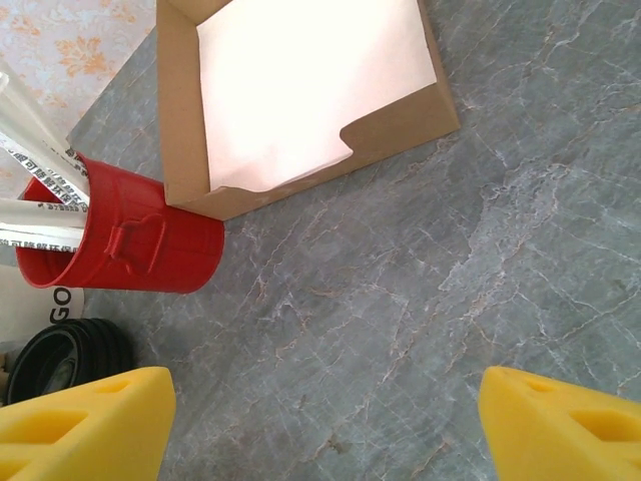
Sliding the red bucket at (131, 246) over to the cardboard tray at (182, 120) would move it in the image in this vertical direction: up.
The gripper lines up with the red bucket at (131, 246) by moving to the left.
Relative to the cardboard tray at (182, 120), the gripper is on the right.
